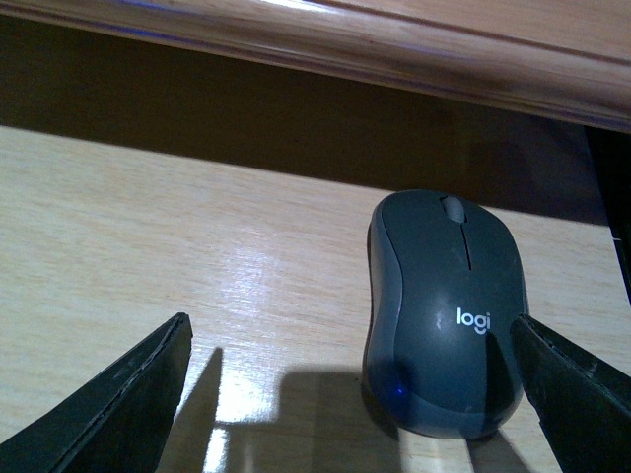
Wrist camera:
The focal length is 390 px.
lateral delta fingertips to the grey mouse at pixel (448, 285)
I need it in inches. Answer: Around 1.4 inches right.
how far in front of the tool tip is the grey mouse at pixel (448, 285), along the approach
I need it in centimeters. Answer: 2.9 centimeters more.
